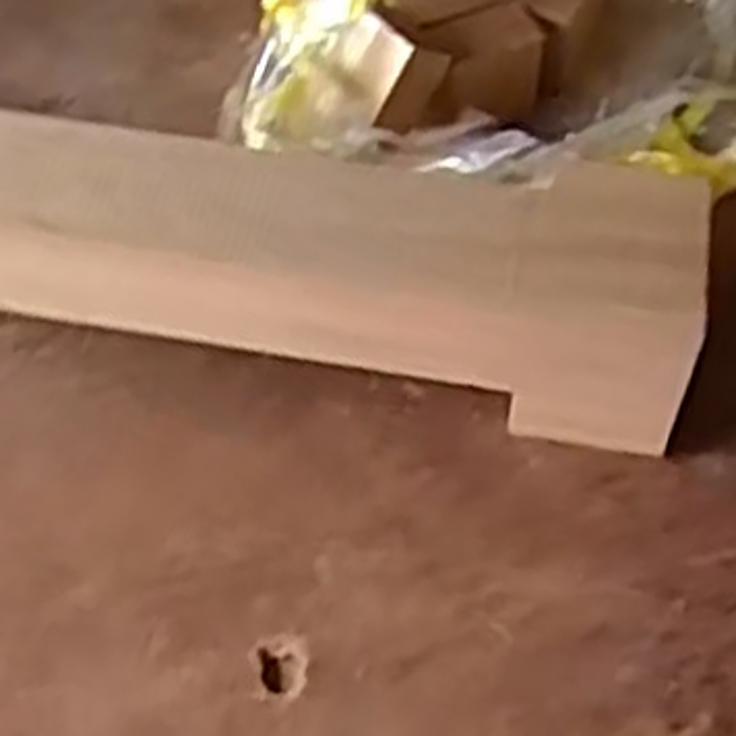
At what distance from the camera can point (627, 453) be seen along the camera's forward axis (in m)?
0.658

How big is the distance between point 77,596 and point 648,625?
241mm

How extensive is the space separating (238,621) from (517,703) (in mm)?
120

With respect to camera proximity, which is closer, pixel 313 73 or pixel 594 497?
pixel 594 497

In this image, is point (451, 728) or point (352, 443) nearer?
point (451, 728)

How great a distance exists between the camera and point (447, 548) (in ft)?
2.102

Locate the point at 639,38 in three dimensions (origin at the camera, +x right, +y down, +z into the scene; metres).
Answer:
(0.158, -0.191, 0.826)

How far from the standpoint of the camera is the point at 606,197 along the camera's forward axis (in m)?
0.618

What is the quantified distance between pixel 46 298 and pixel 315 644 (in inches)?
7.53

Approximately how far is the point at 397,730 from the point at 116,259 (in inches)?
8.89

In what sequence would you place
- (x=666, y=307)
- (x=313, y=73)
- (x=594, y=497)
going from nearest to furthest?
1. (x=666, y=307)
2. (x=594, y=497)
3. (x=313, y=73)

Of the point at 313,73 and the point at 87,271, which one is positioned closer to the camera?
the point at 87,271

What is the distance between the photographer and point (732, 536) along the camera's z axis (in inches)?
25.17

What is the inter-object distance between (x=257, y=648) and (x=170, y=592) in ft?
0.145

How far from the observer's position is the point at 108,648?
61.0cm

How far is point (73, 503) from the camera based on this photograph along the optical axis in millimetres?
647

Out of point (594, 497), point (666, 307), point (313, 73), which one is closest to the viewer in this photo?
point (666, 307)

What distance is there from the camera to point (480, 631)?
624mm

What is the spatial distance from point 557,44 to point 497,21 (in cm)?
3.5

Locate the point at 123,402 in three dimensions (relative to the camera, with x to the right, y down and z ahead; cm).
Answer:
(-11.4, 1.5, 67.1)

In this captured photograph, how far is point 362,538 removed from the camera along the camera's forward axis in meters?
0.643

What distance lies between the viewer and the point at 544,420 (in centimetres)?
65.5

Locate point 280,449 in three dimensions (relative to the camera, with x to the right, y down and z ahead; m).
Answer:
(-0.040, 0.037, 0.664)
